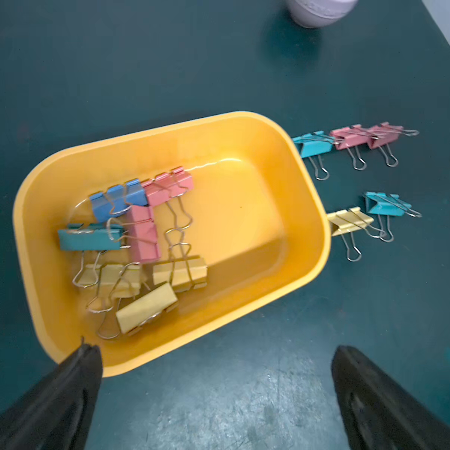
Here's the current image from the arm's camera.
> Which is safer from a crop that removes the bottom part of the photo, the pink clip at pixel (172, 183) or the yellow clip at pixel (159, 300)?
the pink clip
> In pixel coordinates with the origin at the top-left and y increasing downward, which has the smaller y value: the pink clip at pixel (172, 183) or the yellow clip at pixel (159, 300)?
the pink clip
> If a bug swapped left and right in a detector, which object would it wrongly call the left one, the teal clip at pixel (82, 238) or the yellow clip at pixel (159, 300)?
the yellow clip
